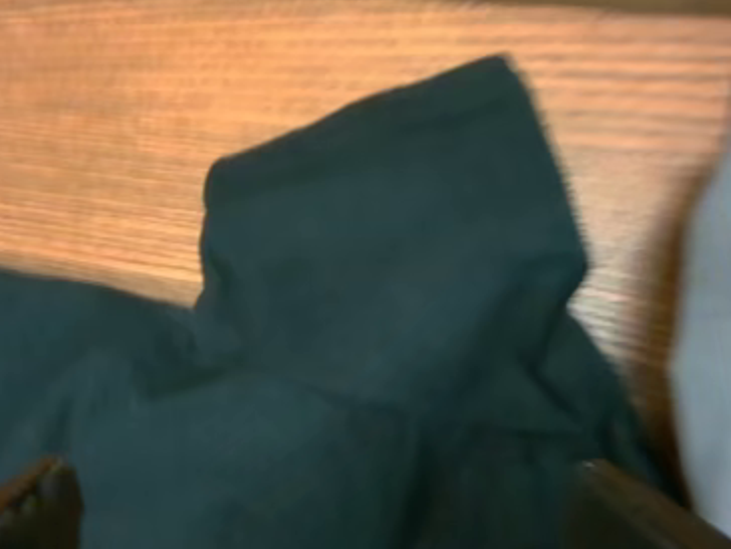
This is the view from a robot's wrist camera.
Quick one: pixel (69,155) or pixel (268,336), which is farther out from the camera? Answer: Pixel (69,155)
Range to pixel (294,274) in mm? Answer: About 291 millimeters
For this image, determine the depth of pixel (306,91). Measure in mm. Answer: About 320 millimeters
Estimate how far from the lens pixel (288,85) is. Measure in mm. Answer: About 323 millimeters
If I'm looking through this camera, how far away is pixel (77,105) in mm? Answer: About 339 millimeters
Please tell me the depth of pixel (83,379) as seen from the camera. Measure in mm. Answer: About 303 millimeters
